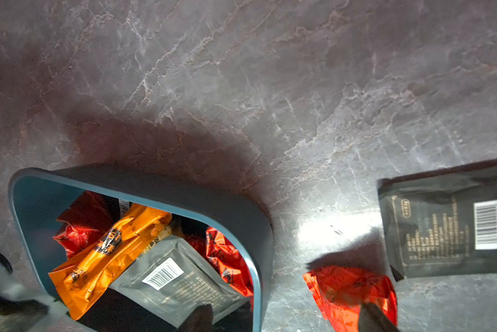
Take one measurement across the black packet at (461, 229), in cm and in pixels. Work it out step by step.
True size: about 7.9 cm
Edges: (453, 167), (468, 273)
Size in the image = sqrt((468 - 453)^2 + (273 - 167)^2) = 107 px
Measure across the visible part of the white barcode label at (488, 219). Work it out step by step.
True size: about 3.5 cm
Edges: (488, 201), (489, 249)
Size in the image = sqrt((489 - 488)^2 + (249 - 201)^2) = 48 px
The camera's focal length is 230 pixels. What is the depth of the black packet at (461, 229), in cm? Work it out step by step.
Depth = focal length * true size / size in the image = 230 * 7.9 / 107 = 17.0 cm
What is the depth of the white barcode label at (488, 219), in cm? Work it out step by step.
Depth = focal length * true size / size in the image = 230 * 3.5 / 48 = 16.8 cm
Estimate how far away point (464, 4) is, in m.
0.131
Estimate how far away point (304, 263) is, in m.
0.219
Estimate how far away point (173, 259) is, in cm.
19.0
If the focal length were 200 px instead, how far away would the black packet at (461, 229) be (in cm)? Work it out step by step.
Depth = focal length * true size / size in the image = 200 * 7.9 / 107 = 14.8 cm
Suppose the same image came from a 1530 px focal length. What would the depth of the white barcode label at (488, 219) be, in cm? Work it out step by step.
Depth = focal length * true size / size in the image = 1530 * 3.5 / 48 = 111.6 cm
